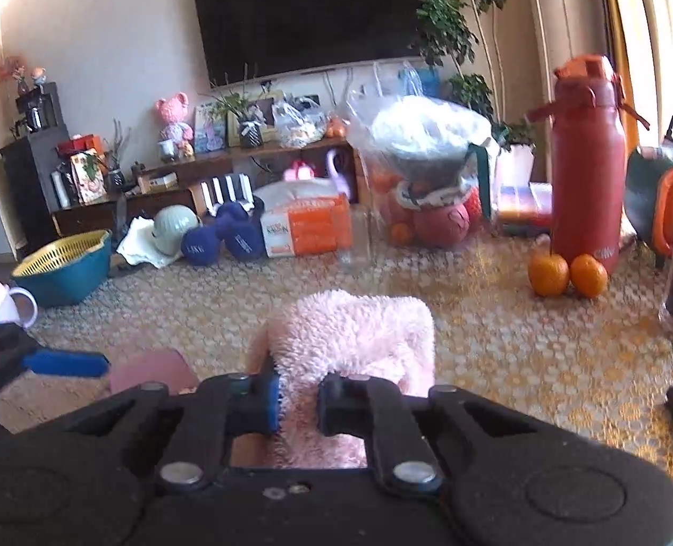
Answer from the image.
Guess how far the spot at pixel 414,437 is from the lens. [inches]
2.8 in.

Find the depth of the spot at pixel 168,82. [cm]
199.2 cm.

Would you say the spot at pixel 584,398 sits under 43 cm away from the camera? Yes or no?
Yes.

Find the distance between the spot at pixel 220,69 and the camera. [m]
1.859 m.

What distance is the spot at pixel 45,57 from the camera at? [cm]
196.9 cm.

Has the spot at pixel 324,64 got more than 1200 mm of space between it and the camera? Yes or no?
Yes.

